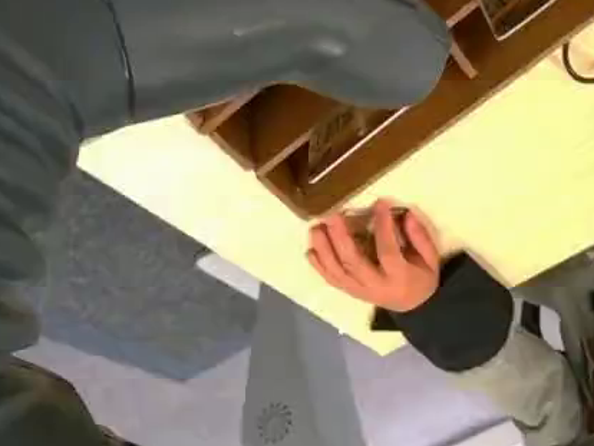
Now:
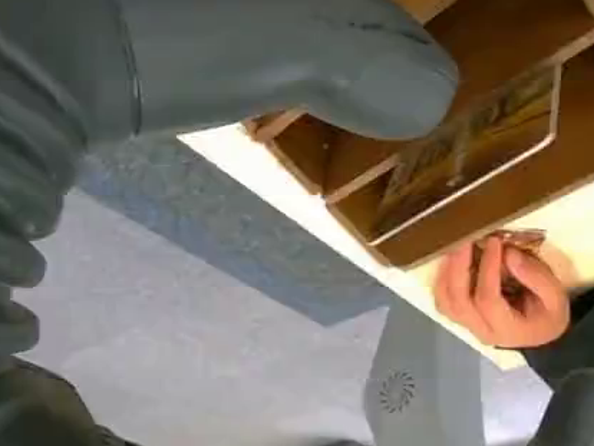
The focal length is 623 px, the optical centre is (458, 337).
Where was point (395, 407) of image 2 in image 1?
[275, 438]
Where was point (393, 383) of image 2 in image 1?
[270, 415]
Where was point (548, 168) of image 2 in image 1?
[414, 128]
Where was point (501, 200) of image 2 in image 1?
[385, 154]
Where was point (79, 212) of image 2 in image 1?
out of view
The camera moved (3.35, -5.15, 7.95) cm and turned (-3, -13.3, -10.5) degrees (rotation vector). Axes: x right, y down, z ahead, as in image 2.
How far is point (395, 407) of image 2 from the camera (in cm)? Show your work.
Match in image 1: (275, 438)
Lens distortion: small
Without the rotation = (275, 438) rotated by (3, 13.3, 10.5) degrees = (413, 381)
Shift in y = 381 - 407 = -26 px
Pixels from centre = 381 - 337 = 44 px
Depth = (focal length * move down - pixels from centre * move ahead) / shift = (623 * (-5.15) - 44 * 7.95) / (-26) = (-3208.45 - 349.8) / (-26) = -3558.25 / (-26) = 136.9 cm
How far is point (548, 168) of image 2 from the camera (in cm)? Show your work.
Match in image 1: (414, 128)
Lens distortion: small
Without the rotation = (414, 128) rotated by (3, 13.3, 10.5) degrees = (603, 96)
Shift in y = 96 - 168 = -72 px
Pixels from centre = 96 - 337 = -241 px
Depth = (focal length * move down - pixels from centre * move ahead) / shift = (623 * (-5.15) - (-241) * 7.95) / (-72) = (-3208.45 - (-1915.95)) / (-72) = -1292.5 / (-72) = 18.0 cm
